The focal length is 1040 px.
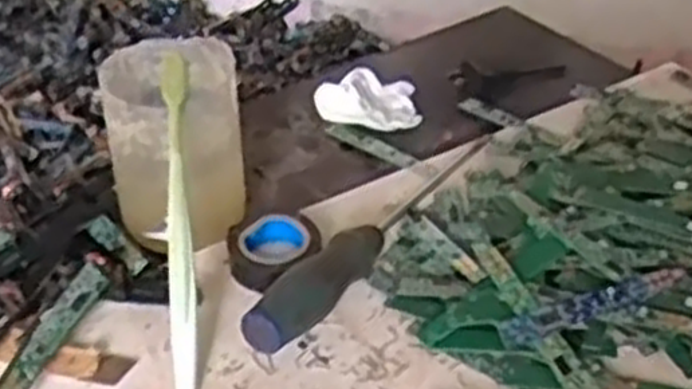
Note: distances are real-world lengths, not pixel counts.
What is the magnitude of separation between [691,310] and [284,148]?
0.287m

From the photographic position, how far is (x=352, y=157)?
682mm

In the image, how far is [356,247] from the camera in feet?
1.835

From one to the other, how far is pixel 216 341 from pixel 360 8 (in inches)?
37.49

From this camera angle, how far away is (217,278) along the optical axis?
1.865 feet

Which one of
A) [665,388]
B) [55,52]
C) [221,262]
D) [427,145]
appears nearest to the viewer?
[665,388]

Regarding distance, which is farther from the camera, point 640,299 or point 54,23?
point 54,23

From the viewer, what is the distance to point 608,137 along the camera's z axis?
665 mm

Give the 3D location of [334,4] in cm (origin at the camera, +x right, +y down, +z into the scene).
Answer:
(-1.5, -26.0, 143.7)

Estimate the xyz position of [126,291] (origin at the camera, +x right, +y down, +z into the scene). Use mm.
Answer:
(-116, 52, 550)

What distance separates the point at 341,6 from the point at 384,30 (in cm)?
6.8

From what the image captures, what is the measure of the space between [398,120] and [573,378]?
25.3cm

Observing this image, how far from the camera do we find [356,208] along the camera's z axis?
0.626 meters

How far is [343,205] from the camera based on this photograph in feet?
2.045

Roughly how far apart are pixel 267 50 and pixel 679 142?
888mm

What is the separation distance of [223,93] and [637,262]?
9.53 inches

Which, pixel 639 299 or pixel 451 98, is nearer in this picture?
pixel 639 299

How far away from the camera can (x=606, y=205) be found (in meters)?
0.572

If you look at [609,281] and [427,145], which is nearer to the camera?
[609,281]

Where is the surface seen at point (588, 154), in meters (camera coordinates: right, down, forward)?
(0.150, -0.024, 0.642)

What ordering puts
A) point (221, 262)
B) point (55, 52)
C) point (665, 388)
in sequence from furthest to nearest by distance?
point (55, 52) > point (221, 262) > point (665, 388)

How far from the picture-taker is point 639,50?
1376mm

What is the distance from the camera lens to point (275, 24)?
1457 mm
